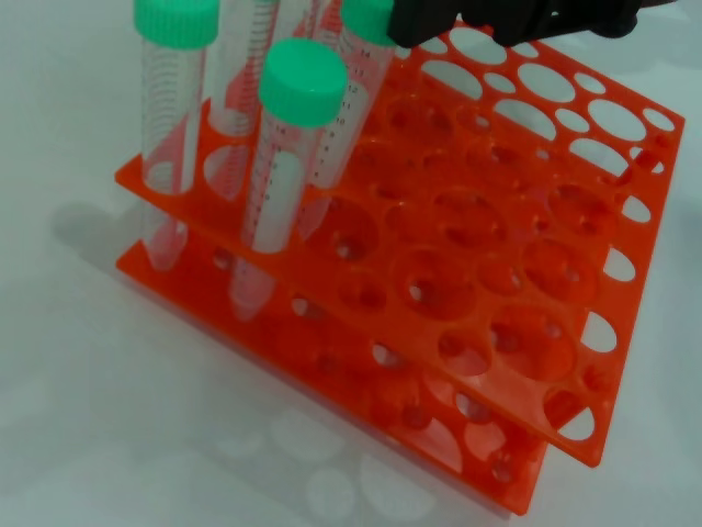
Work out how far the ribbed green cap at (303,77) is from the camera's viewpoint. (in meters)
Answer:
~0.142 m.
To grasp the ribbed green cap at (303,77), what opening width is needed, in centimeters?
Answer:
~1.8 cm.
